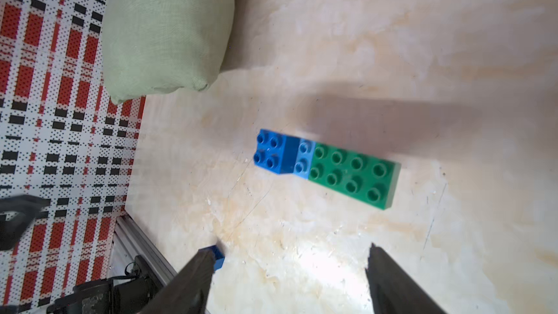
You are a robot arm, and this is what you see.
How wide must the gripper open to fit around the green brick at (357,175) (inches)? 1.2 in
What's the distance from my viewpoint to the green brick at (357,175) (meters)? 0.161 m
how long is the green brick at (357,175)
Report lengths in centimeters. 6.5 cm
